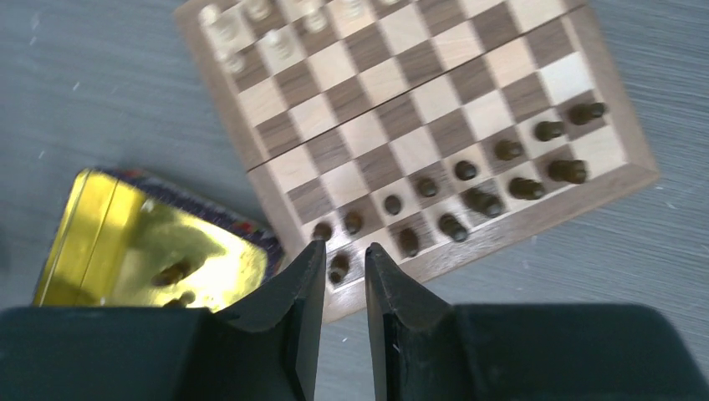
Prompt: Where is the board at 426,79 left-right relative to the gripper fingers, and how far (m)? Return JSON. Count right as positive.
Response: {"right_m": 0.062}

Prompt: Left or right of the claw is the gold tray at 126,236? Return JSON.
Response: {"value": "left"}

Prompt: how far do I still have to push forward to be even with the gold tray at 126,236
(in m) Return JSON.
Response: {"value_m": 0.108}

